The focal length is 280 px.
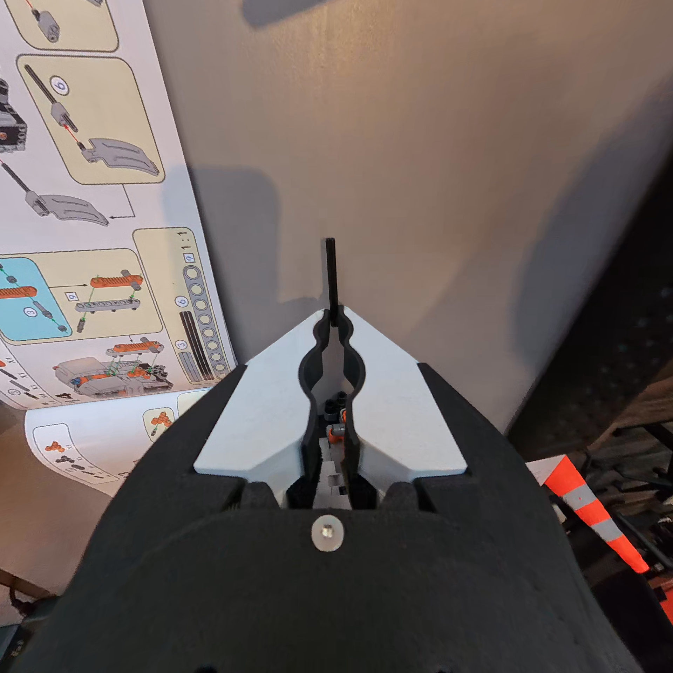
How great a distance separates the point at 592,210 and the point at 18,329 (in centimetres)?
30.1

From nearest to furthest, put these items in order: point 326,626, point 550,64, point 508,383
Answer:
point 326,626 → point 550,64 → point 508,383

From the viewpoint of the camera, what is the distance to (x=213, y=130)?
10.8 cm

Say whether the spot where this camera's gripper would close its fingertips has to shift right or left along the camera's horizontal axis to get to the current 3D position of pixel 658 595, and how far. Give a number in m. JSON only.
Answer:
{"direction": "right", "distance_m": 2.012}

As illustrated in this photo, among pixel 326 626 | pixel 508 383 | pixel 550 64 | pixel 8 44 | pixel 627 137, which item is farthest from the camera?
pixel 508 383

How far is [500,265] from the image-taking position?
0.548ft

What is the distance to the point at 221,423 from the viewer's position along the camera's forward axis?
0.075 meters

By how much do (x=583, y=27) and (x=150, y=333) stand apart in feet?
0.749

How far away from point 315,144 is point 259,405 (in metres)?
0.106

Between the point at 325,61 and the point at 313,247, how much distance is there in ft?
0.223

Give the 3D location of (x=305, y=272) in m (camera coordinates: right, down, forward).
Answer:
(-0.016, -0.034, 0.149)

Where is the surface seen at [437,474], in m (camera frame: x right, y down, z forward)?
(0.023, 0.031, 0.063)

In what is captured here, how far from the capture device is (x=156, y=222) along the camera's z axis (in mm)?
121

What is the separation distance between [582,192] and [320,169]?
0.139 meters

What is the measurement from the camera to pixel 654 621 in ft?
4.531

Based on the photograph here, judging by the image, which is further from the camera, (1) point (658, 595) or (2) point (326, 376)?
(1) point (658, 595)

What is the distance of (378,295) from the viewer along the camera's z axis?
0.541ft

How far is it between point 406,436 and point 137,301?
0.453 feet

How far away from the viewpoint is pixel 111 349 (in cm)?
14.7

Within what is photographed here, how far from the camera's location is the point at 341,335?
12.6 centimetres

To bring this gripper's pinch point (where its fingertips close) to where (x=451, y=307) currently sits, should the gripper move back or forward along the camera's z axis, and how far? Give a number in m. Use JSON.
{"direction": "forward", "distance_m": 0.027}

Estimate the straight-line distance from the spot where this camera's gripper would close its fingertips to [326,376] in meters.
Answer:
0.061

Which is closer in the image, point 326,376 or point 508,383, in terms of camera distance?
point 326,376

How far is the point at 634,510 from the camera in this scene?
8.862 feet

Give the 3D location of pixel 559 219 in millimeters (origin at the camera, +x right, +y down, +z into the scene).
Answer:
(124, -65, 157)

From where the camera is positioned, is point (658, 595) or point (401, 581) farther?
point (658, 595)

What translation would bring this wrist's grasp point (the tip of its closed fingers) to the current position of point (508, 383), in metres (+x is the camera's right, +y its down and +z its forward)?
(0.145, 0.054, 0.085)
